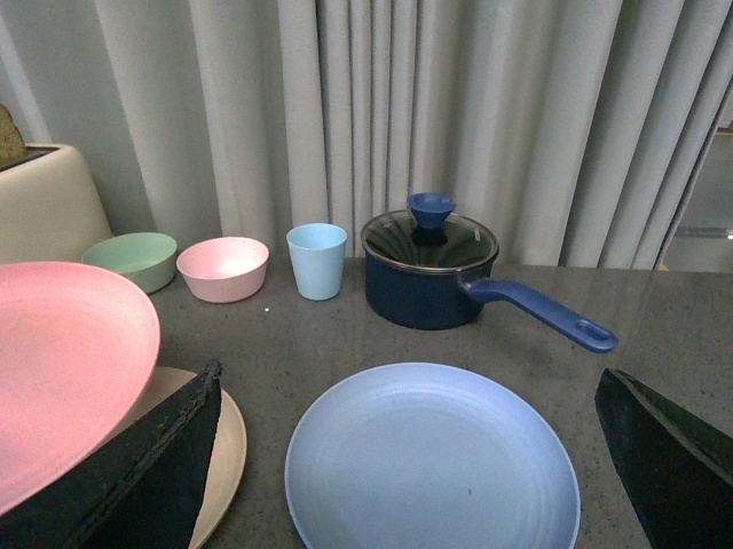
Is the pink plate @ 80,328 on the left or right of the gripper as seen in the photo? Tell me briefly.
left
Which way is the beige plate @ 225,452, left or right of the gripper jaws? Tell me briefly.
The answer is left.
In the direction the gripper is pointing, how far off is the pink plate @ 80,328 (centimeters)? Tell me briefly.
The pink plate @ 80,328 is 22.3 centimetres ahead.
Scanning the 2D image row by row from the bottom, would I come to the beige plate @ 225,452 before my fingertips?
Yes.
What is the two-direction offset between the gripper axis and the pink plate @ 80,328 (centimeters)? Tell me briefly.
It's 24.2 centimetres to the left and 15.0 centimetres down.
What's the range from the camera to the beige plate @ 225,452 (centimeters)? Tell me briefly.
It's 37.3 centimetres away.
